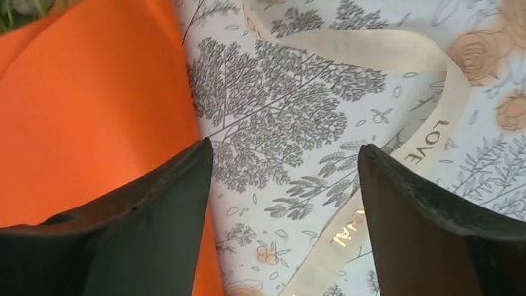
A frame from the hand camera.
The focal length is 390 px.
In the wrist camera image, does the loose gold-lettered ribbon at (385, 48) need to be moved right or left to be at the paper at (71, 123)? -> left
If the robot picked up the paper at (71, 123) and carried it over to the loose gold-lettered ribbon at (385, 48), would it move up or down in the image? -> up
